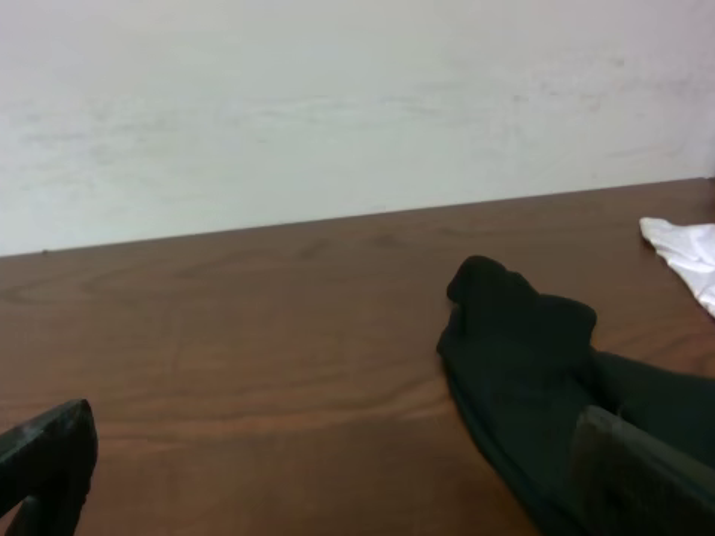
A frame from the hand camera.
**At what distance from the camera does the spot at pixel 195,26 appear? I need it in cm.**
The distance between the lens and the spot at pixel 195,26 is 49.8 centimetres.

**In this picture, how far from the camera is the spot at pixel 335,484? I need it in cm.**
The distance from the camera to the spot at pixel 335,484 is 28.6 centimetres.

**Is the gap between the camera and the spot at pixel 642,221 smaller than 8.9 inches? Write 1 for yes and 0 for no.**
0

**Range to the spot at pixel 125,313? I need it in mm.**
The spot at pixel 125,313 sits 459 millimetres from the camera.

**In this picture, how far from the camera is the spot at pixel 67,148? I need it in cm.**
In camera coordinates, the spot at pixel 67,148 has a depth of 53.9 centimetres.

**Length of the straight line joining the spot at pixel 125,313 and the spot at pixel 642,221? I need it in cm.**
The distance from the spot at pixel 125,313 to the spot at pixel 642,221 is 55.5 centimetres.

